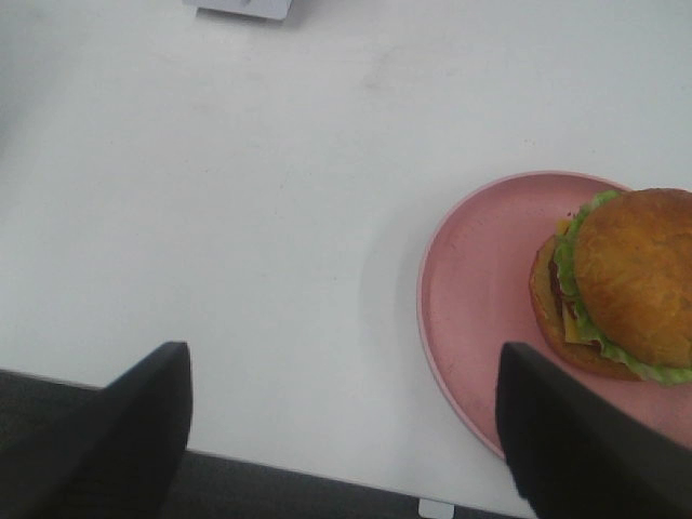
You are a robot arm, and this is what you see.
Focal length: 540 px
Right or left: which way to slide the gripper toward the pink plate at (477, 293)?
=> Right.
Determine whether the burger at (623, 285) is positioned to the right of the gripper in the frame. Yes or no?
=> Yes.
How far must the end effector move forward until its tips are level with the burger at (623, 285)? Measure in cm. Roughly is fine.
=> Around 19 centimeters to go.
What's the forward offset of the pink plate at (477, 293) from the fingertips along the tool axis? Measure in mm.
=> 229 millimeters more.
